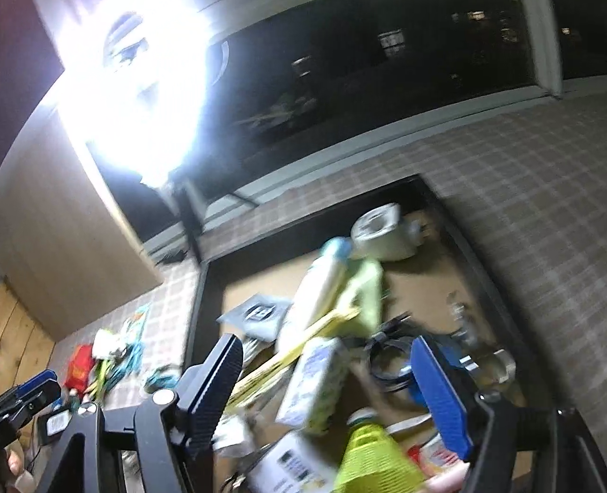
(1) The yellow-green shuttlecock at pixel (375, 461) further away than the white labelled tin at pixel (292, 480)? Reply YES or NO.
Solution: NO
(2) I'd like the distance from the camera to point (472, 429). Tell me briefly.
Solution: Looks like 2.2 inches.
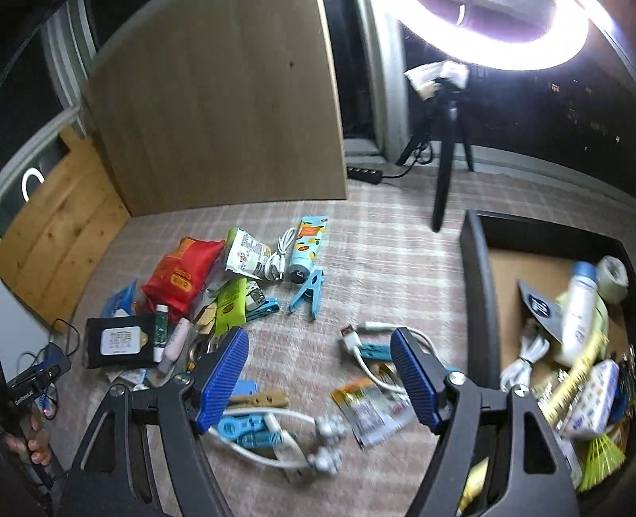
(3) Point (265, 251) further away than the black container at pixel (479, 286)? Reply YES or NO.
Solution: YES
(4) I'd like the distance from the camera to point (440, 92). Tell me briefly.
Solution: Looks like 8.5 inches.
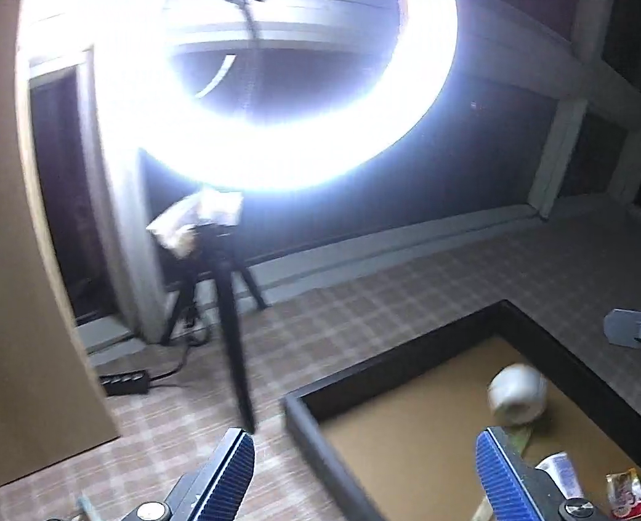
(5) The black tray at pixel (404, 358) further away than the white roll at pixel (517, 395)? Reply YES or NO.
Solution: YES
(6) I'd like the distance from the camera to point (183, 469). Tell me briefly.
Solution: Looks like 11.3 inches.
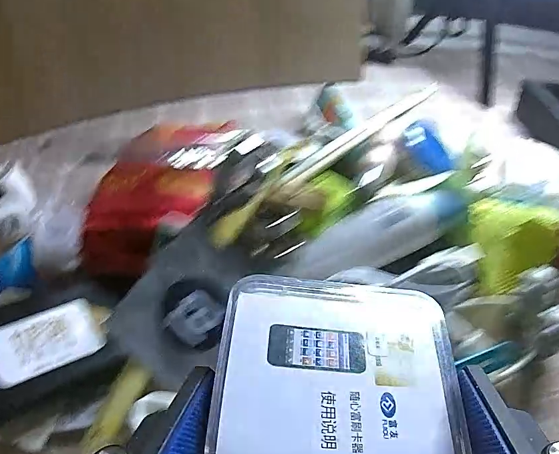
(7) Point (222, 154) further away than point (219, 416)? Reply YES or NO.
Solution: YES
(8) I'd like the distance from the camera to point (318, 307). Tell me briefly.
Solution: Looks like 4.6 inches.
